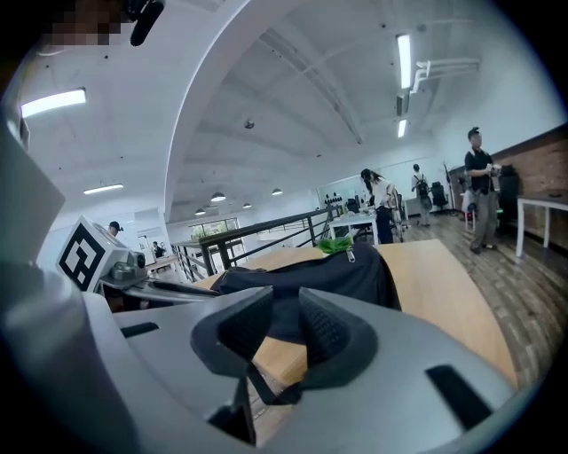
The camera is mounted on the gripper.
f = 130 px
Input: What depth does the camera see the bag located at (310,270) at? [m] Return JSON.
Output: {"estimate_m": 0.26}
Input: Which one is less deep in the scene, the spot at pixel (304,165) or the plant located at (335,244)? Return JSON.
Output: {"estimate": "plant located at (335,244)"}
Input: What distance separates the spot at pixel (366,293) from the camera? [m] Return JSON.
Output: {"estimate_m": 0.19}
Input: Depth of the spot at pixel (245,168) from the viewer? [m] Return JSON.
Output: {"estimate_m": 5.02}
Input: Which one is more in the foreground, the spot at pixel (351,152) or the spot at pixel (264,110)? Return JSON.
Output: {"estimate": "spot at pixel (264,110)"}
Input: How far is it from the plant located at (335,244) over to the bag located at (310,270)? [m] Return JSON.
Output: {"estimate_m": 0.29}
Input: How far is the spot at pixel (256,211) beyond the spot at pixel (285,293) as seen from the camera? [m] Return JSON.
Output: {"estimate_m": 5.90}
